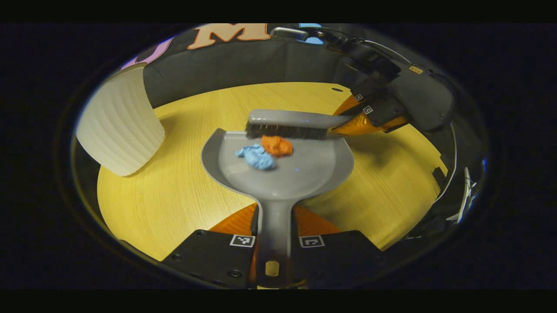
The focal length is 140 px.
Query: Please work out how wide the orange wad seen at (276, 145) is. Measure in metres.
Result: 0.043
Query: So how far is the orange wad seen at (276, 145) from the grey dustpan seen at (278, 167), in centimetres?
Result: 3.5
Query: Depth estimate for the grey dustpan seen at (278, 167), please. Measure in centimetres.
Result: 19.5
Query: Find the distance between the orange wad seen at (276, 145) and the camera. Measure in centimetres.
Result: 19.6
